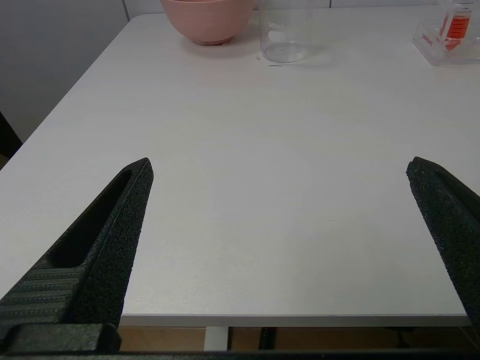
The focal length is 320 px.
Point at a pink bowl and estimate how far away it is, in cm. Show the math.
Pixel: (210, 20)
Edge pixels: (170, 22), (247, 22)
Span in the image = 247 - 170 = 77 px
Physical span ~ 11.5 cm
Distance = focal length * physical span / span in the image = 320 * 11.5 / 77 = 47.8 cm
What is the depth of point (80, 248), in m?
0.079
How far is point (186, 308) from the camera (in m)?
0.215
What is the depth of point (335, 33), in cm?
52.2
